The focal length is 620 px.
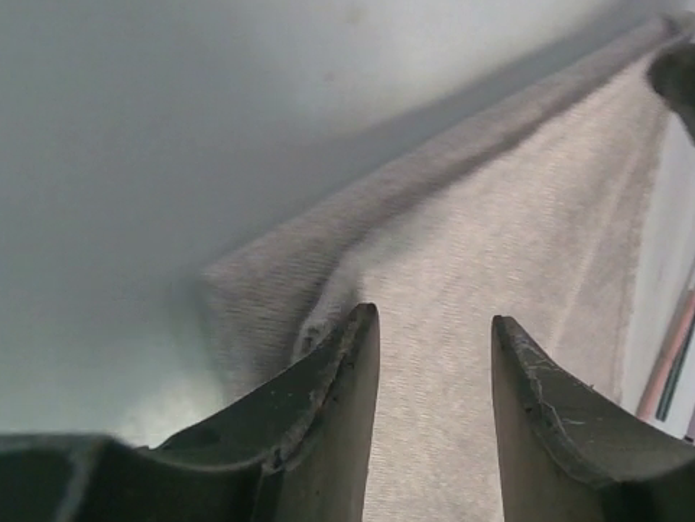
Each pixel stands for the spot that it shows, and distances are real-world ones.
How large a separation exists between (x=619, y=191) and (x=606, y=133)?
0.139ft

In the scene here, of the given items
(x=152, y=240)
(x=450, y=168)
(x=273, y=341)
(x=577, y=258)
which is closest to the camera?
(x=152, y=240)

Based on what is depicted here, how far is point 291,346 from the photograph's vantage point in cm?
15.1

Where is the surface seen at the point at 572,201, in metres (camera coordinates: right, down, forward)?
(0.090, -0.024, 0.238)

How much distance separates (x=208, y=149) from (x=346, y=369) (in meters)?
0.050

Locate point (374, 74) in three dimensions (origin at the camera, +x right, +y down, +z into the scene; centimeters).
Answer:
(0.7, -4.4, 14.8)

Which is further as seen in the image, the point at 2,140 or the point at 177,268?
the point at 177,268

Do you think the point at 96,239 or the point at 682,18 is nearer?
the point at 96,239

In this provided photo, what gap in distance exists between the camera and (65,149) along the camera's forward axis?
10.5 cm

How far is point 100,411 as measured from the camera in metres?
0.124

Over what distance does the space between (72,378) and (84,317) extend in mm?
11

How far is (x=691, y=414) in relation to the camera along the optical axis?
682 mm

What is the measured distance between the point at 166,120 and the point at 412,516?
0.160m

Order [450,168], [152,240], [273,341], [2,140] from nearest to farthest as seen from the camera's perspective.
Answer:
[2,140] < [152,240] < [273,341] < [450,168]

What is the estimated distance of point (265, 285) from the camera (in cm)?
14.2

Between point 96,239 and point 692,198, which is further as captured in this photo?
point 692,198

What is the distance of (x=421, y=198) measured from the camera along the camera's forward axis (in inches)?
6.69

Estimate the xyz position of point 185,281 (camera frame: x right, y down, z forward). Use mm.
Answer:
(-31, 4, 128)

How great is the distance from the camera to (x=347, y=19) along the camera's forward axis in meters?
0.137

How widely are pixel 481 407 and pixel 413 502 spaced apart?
1.64 inches

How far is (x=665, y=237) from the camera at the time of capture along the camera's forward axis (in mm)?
376

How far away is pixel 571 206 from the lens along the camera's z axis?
0.237m

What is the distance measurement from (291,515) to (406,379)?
0.131 meters
